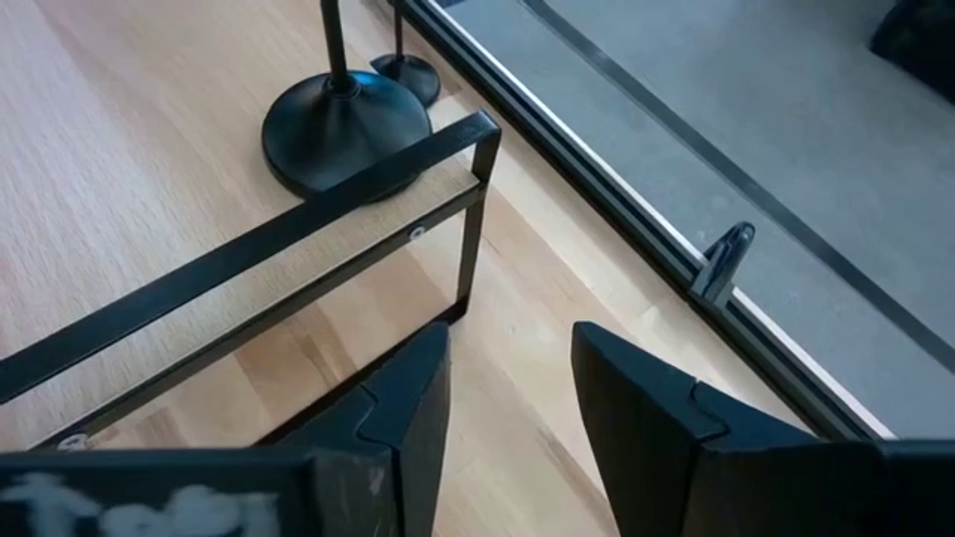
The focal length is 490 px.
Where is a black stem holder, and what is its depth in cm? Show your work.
Position in the image: (346, 118)
Edges: (267, 159), (368, 73)
Span in pixels = sqrt((368 - 267)^2 + (159 - 73)^2) = 133 px
True span ≈ 5.4 cm
Depth = focal length * true span / span in pixels = 490 * 5.4 / 133 = 19.9 cm
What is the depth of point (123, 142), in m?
0.191
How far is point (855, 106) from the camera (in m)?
1.780
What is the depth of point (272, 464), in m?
0.033
